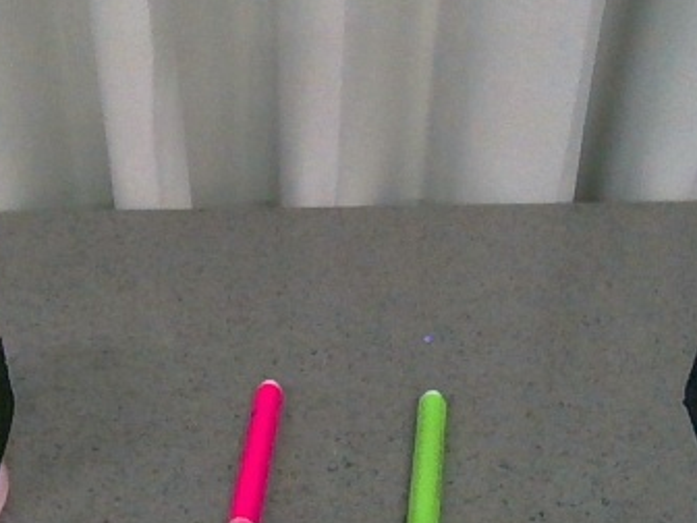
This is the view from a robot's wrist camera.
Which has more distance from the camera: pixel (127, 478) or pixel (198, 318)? Pixel (198, 318) is the farther one.
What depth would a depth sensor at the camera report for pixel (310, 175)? Maybe 67.1 centimeters.
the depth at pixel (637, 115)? The camera is 67.9 centimeters from pixel (637, 115).
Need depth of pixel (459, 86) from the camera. 66.1 centimeters from the camera.
